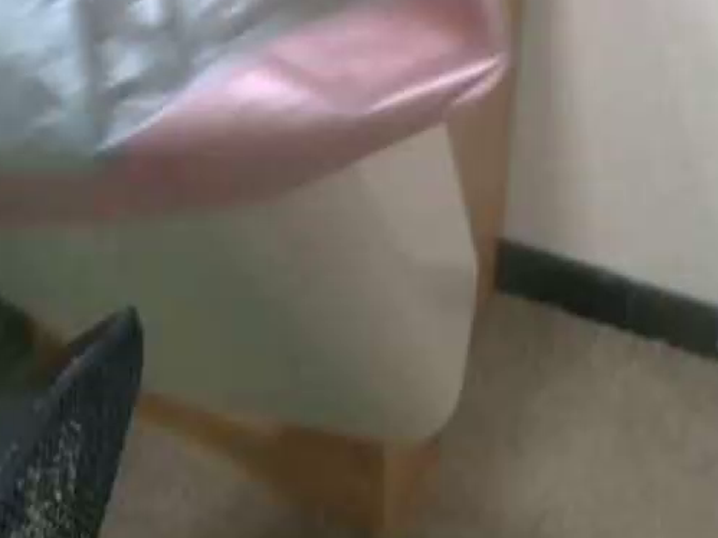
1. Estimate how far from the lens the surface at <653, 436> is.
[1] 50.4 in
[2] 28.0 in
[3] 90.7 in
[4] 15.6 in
2
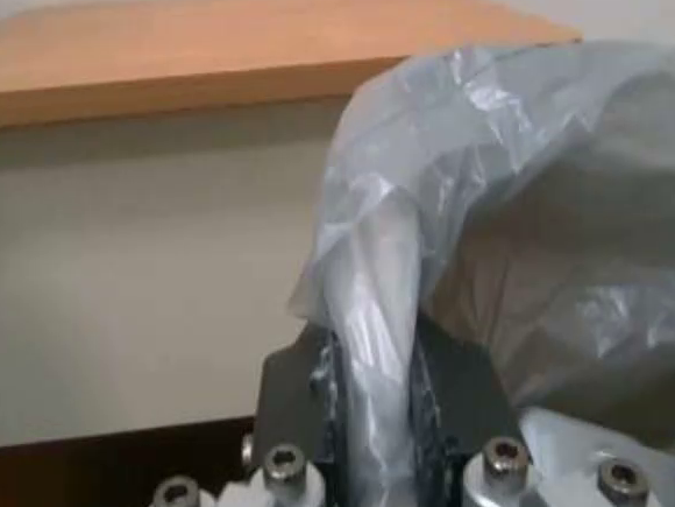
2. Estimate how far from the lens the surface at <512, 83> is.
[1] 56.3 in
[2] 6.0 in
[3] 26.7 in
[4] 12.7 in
2
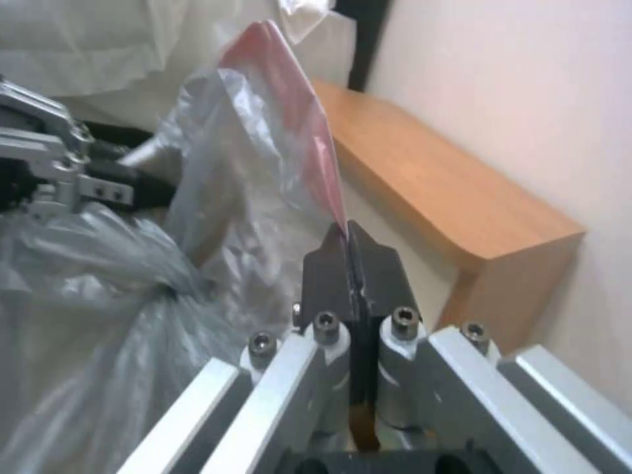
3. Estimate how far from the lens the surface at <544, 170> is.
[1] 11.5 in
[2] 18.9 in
2
